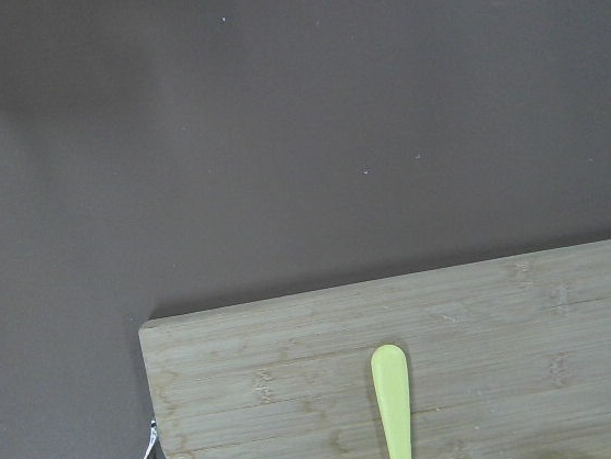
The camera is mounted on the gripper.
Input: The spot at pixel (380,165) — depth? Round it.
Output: 33 cm.
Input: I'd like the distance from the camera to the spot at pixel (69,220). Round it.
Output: 33 cm.
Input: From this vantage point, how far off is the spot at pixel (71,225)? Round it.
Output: 33 cm.
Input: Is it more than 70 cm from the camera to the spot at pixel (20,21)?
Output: No.
